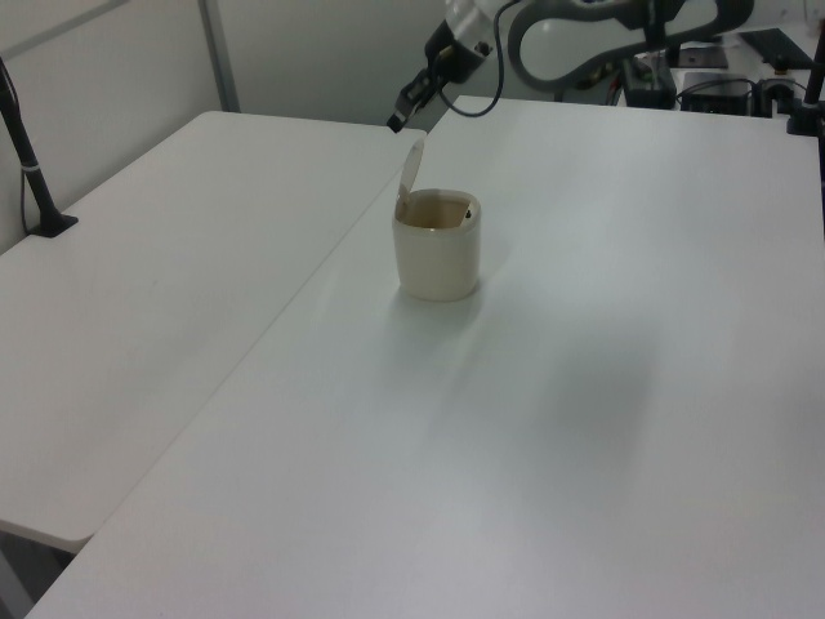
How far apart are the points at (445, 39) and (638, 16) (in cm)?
26.5
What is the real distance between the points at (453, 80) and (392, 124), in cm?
12.7
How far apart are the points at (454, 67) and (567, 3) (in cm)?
19.1
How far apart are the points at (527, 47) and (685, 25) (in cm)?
16.6
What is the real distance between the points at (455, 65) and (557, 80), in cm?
17.9
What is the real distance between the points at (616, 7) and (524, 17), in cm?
10.3
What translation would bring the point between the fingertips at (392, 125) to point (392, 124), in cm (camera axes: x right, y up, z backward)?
0.0, -0.2, 1.6
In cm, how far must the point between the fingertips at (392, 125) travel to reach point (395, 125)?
1.8
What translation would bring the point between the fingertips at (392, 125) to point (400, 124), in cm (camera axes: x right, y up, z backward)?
1.1, -0.1, 1.4
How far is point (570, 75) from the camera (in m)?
0.89
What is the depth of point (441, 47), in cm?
101.5
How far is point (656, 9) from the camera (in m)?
0.83
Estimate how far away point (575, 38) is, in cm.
85.8
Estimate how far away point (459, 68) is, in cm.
102.5
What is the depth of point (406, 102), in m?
1.06
